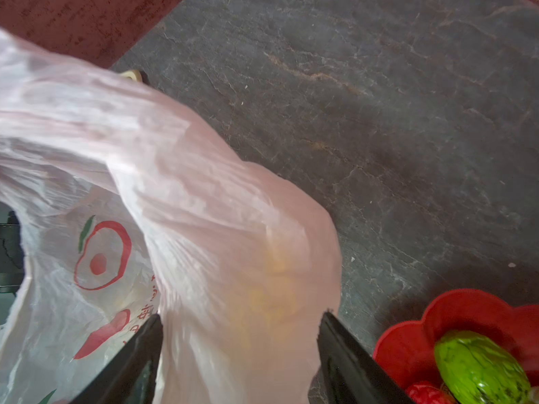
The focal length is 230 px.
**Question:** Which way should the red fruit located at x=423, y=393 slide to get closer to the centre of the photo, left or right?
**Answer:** left

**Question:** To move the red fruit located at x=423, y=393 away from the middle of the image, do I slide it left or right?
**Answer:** right

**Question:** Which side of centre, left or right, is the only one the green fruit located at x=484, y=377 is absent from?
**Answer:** left

